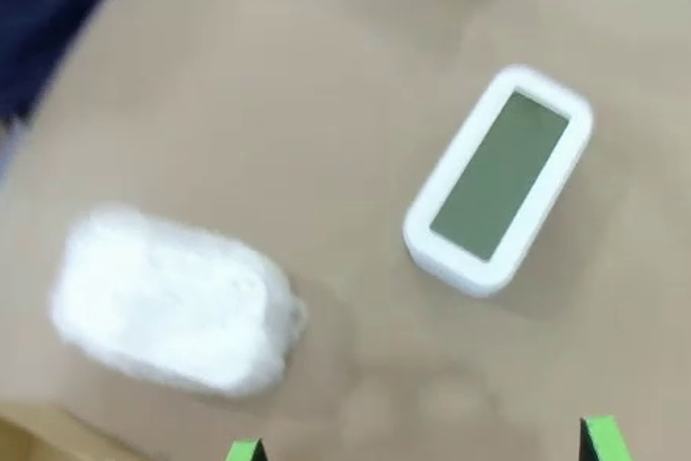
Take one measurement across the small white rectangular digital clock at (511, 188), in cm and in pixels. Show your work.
True span ≈ 7.1 cm
Opposite edges: (446, 149), (548, 210)
Apparent span = √((548 − 446)² + (210 − 149)²) = 119 px
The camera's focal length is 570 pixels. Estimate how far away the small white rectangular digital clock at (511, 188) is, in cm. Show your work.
Depth = focal length × true span ÷ apparent span = 570 × 7.1 ÷ 119 = 34.0 cm
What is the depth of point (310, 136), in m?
0.386
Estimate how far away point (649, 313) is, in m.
0.359
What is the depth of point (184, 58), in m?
0.402
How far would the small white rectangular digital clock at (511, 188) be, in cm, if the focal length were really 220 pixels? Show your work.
Depth = focal length × true span ÷ apparent span = 220 × 7.1 ÷ 119 = 13.1 cm
